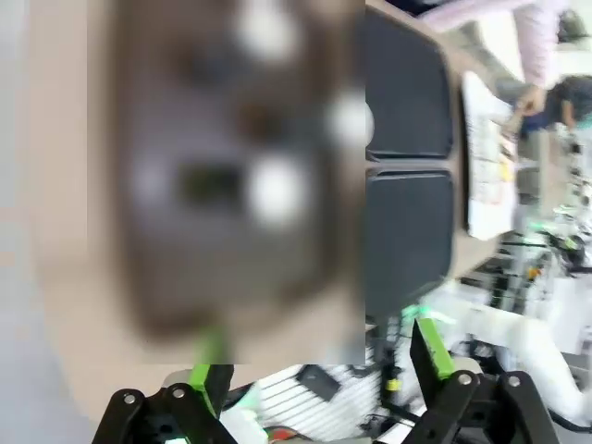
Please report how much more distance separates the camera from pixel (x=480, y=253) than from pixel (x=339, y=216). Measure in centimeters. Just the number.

42.5

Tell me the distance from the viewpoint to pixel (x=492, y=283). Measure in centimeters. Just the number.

256.0

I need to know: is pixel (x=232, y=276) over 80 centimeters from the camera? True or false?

False.

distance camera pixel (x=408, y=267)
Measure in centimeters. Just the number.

63.4

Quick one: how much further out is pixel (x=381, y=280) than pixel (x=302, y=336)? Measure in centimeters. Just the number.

10.1

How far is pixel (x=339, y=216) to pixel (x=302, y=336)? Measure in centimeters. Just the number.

18.3

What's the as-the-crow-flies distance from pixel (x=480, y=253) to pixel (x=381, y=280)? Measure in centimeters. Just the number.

51.3

